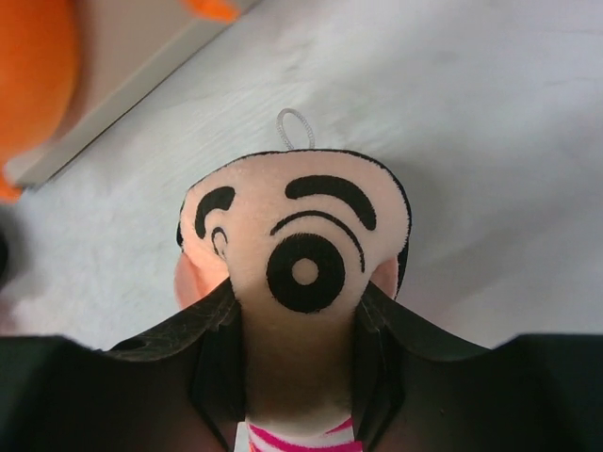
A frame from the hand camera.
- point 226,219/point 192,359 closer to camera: Point 192,359.
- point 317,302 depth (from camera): 10.4 cm.
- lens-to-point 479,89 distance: 18.6 cm.
